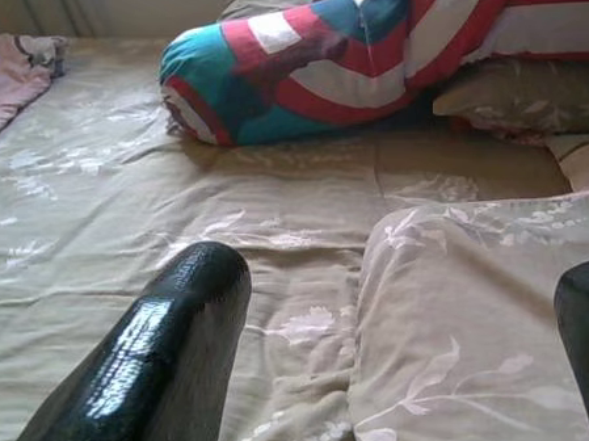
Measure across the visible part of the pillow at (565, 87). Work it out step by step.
True span ≈ 10.5 cm
Edges: (565, 62), (565, 131)
Span in pixels = 131 − 62 = 69 px
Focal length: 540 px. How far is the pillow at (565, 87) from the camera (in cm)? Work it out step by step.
Depth = focal length × true span ÷ span in pixels = 540 × 10.5 ÷ 69 = 82.2 cm
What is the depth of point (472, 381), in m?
0.405
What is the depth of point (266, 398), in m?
0.514
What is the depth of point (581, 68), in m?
0.804
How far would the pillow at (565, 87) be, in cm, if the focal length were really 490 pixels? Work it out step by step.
Depth = focal length × true span ÷ span in pixels = 490 × 10.5 ÷ 69 = 74.6 cm
